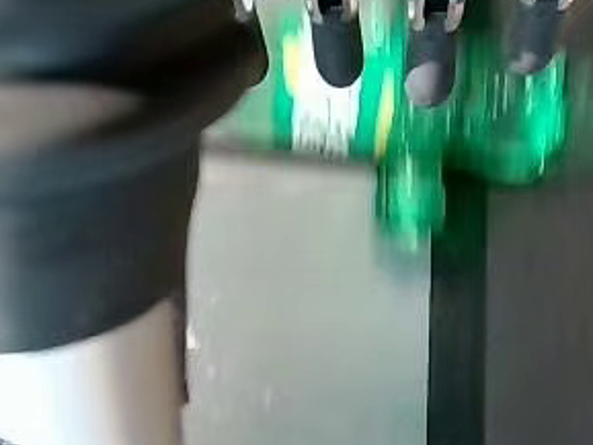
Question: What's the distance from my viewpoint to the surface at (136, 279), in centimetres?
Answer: 6.4 centimetres, roughly.

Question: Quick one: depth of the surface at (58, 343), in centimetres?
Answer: Roughly 6.3 centimetres from the viewpoint.

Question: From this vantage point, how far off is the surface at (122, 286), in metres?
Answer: 0.064 metres or so.

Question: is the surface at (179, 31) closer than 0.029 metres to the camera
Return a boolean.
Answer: false

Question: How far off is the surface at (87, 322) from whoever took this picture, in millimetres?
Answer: Estimated at 64 millimetres.

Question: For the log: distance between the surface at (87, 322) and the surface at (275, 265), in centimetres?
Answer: roughly 43.6 centimetres

